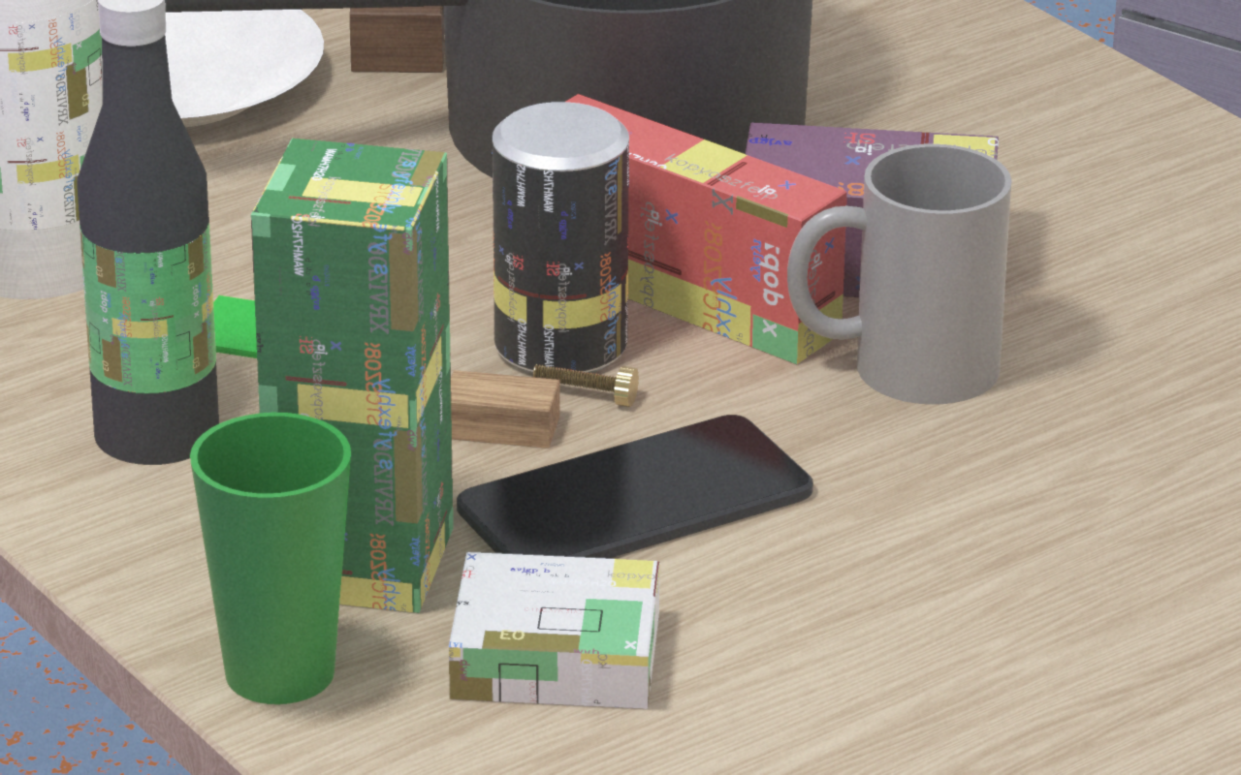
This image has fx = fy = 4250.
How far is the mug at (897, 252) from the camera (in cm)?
206.5
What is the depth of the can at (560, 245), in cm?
207.7
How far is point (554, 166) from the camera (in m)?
2.021
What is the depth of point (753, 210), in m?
2.071
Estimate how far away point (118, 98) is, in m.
1.931
